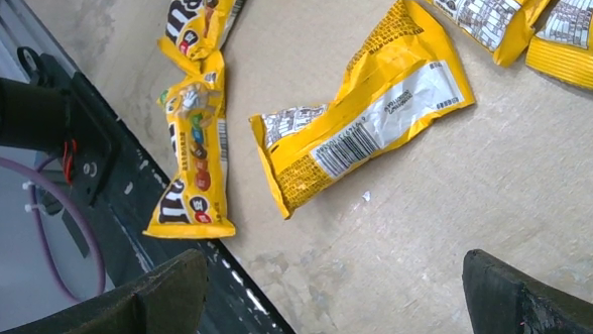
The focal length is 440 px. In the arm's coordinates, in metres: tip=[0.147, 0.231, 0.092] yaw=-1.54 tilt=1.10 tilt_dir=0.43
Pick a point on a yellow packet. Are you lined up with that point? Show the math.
Yellow packet: at (406, 86)
Spot straight below the gripper: (440, 252)
Gap right in the picture ≈ -0.007 m
Gap up in the picture ≈ 0.080 m
Picture right, in the arm's axes = (cos(yaw), sin(yaw)) = (cos(-1.54), sin(-1.54)) = (0.031, -1.000)
Picture up, in the arm's axes = (-sin(yaw), cos(yaw)) = (1.000, 0.031)
Move = gap right × picture right + gap up × picture up = -0.007 × (0.031, -1.000) + 0.080 × (1.000, 0.031) = (0.080, 0.009) m
Target = tip + move = (0.147, 0.231) + (0.080, 0.009) = (0.227, 0.240) m
Distance to move = √(0.080² + 0.009²) = 0.081 m
Lined up (within 0.02 m)? 0.081 ≥ 0.02, so no
